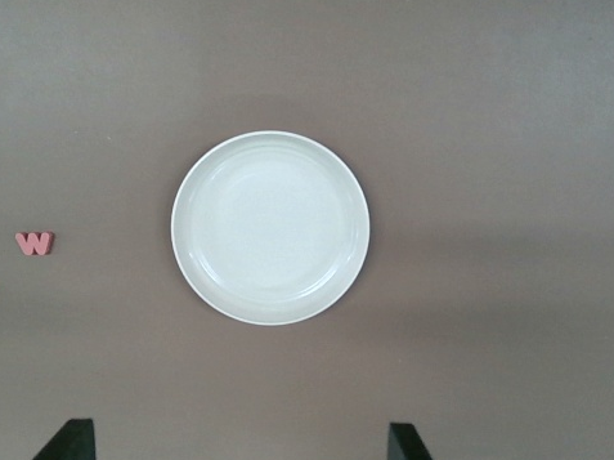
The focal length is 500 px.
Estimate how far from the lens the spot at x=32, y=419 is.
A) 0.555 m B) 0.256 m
A) 0.555 m

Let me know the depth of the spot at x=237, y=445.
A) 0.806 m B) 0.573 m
B) 0.573 m

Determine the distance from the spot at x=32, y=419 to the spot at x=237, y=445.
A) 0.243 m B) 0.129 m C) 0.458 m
A) 0.243 m

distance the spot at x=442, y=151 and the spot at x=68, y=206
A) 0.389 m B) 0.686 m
A) 0.389 m

